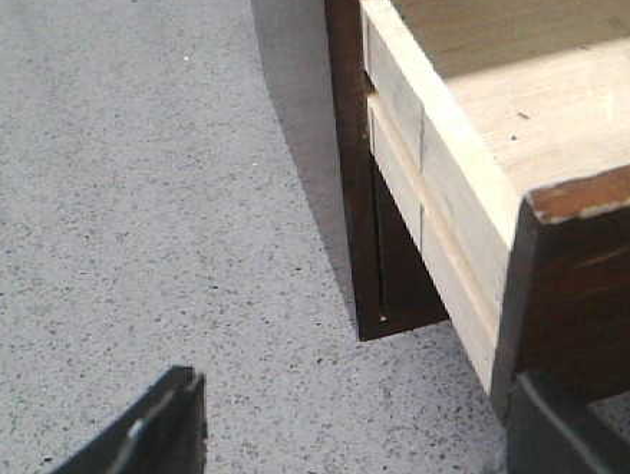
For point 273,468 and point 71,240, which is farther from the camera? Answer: point 71,240
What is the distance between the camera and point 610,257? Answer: 13.9 centimetres
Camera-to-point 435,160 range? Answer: 18.8 centimetres
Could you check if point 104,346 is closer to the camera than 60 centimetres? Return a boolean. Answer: true
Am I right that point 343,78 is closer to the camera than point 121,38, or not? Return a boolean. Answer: true
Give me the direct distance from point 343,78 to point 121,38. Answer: 41.8 centimetres
